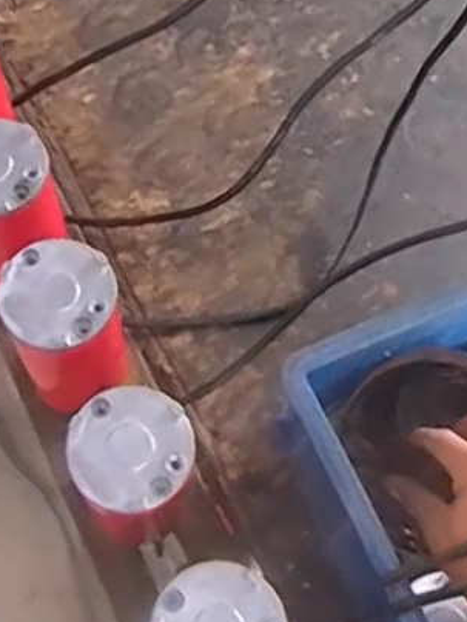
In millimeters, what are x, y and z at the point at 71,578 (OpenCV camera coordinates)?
(-260, 428, 1432)

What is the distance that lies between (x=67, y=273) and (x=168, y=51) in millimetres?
364

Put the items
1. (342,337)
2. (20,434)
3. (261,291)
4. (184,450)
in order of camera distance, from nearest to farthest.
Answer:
(184,450), (342,337), (261,291), (20,434)

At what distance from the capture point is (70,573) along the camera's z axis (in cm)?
143.8

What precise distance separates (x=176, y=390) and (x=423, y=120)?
35.2cm

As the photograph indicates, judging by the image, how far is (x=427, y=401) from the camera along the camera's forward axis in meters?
0.662

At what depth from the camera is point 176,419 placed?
546 millimetres

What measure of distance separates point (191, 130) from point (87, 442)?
1.272 feet

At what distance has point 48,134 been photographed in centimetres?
82.1

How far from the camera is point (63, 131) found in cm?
82.5

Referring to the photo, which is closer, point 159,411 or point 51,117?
point 159,411

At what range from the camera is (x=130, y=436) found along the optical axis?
0.541m

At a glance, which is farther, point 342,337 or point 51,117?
point 51,117

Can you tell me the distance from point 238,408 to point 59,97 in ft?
1.128

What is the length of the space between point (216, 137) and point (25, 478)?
86.5cm

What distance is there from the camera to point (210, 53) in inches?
33.85

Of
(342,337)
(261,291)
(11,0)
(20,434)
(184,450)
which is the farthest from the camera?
(20,434)

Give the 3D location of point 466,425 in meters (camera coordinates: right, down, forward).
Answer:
(0.154, 0.076, 0.598)

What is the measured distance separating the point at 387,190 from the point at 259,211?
11.9cm

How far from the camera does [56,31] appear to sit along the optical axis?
86.8 cm

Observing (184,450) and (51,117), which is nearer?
(184,450)

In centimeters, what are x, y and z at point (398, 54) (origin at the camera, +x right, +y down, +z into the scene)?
(16.1, -25.2, 86.8)

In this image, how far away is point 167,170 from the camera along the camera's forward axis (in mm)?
806
